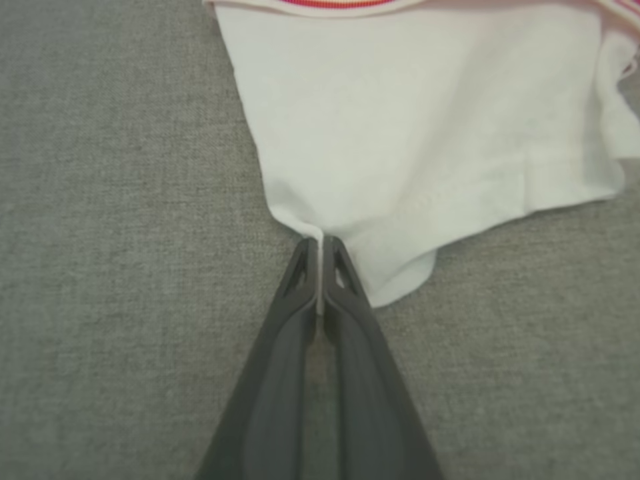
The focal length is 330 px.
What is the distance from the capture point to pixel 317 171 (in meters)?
0.103

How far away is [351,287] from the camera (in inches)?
3.35

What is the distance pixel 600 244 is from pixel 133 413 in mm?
140

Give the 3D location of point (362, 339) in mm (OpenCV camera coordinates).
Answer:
(9, 21, 70)

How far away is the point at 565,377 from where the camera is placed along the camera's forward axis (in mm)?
87

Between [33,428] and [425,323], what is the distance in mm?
110

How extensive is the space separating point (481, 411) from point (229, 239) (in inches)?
3.25

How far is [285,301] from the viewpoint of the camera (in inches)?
3.09

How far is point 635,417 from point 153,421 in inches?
4.99

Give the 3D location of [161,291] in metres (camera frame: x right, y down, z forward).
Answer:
(-0.046, 0.015, 0.093)

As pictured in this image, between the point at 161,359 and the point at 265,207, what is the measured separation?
0.052 meters

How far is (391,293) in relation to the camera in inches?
3.67

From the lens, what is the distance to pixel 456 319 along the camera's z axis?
91 mm

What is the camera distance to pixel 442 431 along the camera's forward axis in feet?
0.277

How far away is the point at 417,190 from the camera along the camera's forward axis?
98 mm

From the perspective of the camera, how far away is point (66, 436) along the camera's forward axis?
8.3cm

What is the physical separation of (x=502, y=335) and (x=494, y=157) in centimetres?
5.1

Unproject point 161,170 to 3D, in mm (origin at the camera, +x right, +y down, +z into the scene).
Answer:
(-52, -23, 104)
